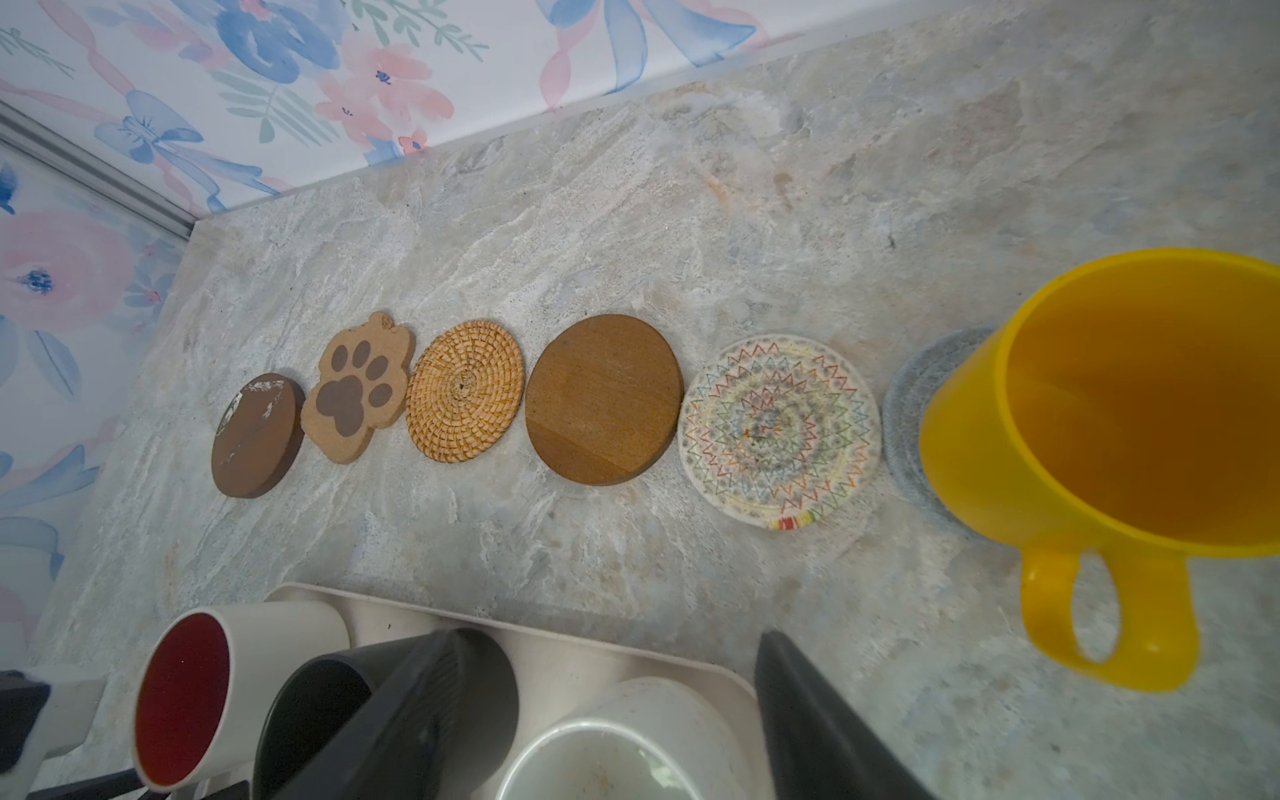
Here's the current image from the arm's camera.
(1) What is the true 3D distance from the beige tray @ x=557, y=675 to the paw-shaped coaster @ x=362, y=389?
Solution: approx. 26.8 centimeters
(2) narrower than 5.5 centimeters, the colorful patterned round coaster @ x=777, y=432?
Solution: no
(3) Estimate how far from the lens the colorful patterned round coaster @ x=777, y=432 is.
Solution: approx. 25.0 centimeters
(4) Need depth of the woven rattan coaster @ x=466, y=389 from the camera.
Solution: approx. 34.4 centimeters
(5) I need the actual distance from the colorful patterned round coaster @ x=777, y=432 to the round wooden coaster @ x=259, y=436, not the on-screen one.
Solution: approx. 43.9 centimeters
